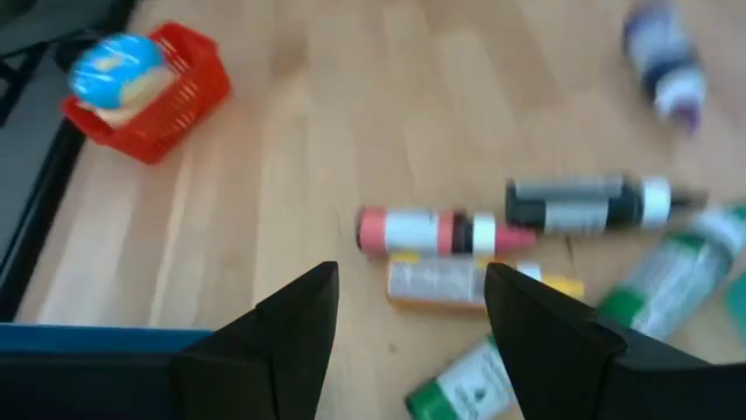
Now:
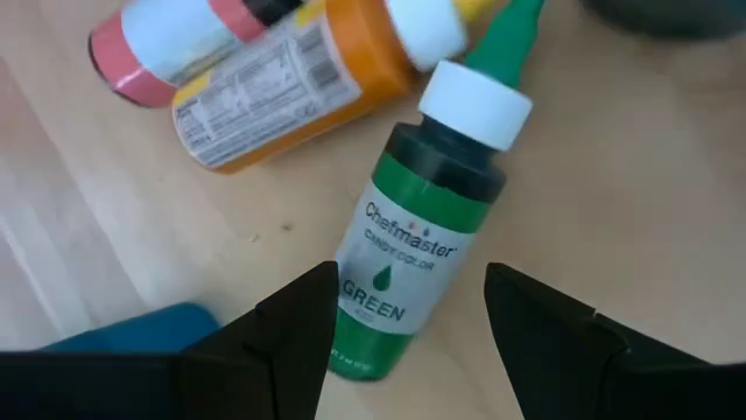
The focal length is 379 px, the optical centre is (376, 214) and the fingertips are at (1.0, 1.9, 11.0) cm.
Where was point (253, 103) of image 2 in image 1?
[439, 284]
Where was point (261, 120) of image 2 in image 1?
[437, 293]
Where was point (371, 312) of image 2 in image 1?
[466, 410]
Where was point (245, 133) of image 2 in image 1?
[425, 294]
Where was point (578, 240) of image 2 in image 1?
out of view
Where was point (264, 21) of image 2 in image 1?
[452, 249]
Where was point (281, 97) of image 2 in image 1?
[455, 289]
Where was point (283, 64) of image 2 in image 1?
[463, 276]
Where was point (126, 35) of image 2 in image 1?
[386, 222]
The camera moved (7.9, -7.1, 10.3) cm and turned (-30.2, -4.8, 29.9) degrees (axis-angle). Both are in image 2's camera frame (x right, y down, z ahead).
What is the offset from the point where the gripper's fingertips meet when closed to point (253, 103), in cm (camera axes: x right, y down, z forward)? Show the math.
Same point in image 1: (439, 284)
Lens distortion: small
With the camera's turn undone = (439, 284) rotated by (30.2, 4.8, -29.9) degrees = (451, 32)
Shift in x = 451 - 253 = 198 px
Pixels from centre = 451 - 376 = 75 px
Depth = (focal length × move right - pixels from centre × move ahead) / shift = (379 × 7.9 - 75 × 10.3) / 198 = (2994.1 - 772.5) / 198 = 2221.6 / 198 = 11.2 cm
Right of the camera = (x - centre x) × depth / focal length = (253 - 376) × 11.2 / 379 = -3.6 cm
Down from the camera = (y - centre y) × depth / focal length = (103 - 214) × 11.2 / 379 = -3.3 cm
Offset = (right, down, depth) - fingertips = (-3.6, -3.3, 11.2) - (1.0, 1.9, 11.0) = (-4.6, -5.2, 0.2) cm
Between the fingers? no
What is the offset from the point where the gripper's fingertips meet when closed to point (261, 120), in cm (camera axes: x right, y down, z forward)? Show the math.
Same point in image 1: (437, 293)
Lens distortion: small
With the camera's turn undone = (437, 293) rotated by (30.2, 4.8, -29.9) degrees = (453, 42)
Shift in x = 453 - 261 = 192 px
Pixels from centre = 453 - 376 = 77 px
Depth = (focal length × move right - pixels from centre × move ahead) / shift = (379 × 7.9 - 77 × 10.3) / 192 = (2994.1 - 793.1) / 192 = 2201 / 192 = 11.5 cm
Right of the camera = (x - centre x) × depth / focal length = (261 - 376) × 11.5 / 379 = -3.5 cm
Down from the camera = (y - centre y) × depth / focal length = (120 - 214) × 11.5 / 379 = -2.9 cm
Offset = (right, down, depth) - fingertips = (-3.5, -2.9, 11.5) - (1.0, 1.9, 11.0) = (-4.5, -4.8, 0.5) cm
Between the fingers? no
